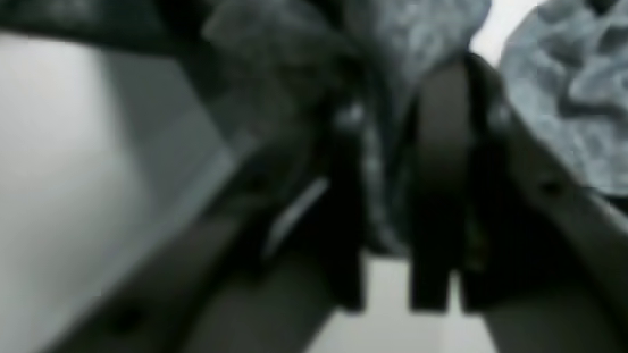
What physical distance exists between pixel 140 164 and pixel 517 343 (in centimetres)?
13.2

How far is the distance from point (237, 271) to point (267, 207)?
0.01 metres

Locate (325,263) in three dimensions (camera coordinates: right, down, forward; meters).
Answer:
(0.002, 0.013, 0.098)

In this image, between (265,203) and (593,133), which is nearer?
(265,203)

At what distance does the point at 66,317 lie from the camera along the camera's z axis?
0.575 feet

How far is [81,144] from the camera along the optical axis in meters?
0.18

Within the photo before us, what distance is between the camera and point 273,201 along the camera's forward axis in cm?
8.5

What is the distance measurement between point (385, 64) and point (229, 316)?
0.05m

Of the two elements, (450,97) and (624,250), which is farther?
(450,97)

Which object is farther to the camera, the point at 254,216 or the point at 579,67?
the point at 579,67

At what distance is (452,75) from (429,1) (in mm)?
13

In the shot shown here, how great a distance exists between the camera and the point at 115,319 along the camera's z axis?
0.224 feet

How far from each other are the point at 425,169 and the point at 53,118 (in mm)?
125

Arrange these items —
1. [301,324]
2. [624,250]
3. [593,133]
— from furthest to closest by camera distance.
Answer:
[593,133] > [301,324] > [624,250]

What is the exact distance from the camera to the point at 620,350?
0.06 m

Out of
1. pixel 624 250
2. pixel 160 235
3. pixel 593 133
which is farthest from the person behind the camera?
pixel 593 133

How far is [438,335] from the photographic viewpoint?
0.716 ft

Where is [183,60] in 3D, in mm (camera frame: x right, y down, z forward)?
(-40, -37, 199)

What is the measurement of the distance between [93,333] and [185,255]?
1.4 centimetres

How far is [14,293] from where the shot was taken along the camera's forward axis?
0.17m

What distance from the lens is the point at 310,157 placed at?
94mm

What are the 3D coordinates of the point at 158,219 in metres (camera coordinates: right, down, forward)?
(-0.044, 0.012, 0.188)

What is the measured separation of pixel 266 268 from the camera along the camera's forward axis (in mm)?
81
